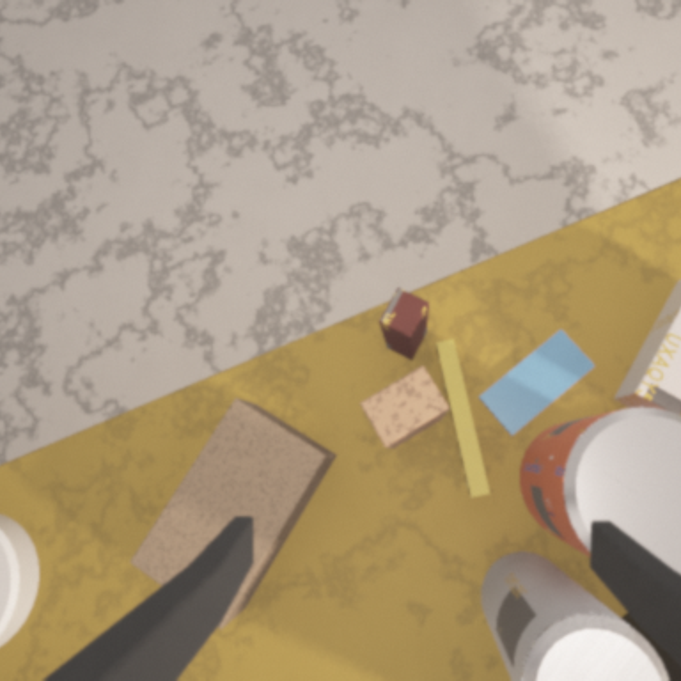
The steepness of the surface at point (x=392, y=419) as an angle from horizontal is 0 degrees.
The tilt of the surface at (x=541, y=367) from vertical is 90 degrees.
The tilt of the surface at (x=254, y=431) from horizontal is 0 degrees.
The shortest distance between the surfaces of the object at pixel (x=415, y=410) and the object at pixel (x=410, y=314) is 1.9 cm.
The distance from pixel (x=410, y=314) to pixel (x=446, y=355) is 6.4 cm.
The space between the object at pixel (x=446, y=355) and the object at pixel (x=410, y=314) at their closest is 1.0 cm.
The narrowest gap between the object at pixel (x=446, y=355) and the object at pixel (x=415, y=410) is 0.7 cm.
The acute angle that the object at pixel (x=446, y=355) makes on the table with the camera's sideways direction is 80 degrees.
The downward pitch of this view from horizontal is 75 degrees.
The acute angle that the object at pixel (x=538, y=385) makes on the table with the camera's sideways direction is 38 degrees.
